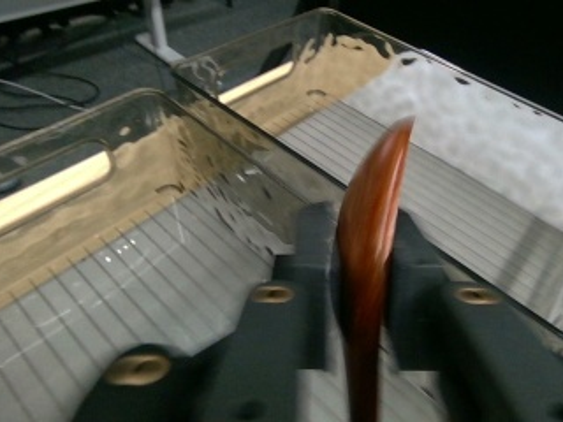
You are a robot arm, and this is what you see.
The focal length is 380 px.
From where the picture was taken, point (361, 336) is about 8 cm away.
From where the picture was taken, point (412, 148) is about 31 cm away.
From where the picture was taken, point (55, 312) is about 21 cm away.
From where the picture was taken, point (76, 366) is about 19 cm away.
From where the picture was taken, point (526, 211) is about 27 cm away.
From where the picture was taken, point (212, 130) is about 20 cm away.
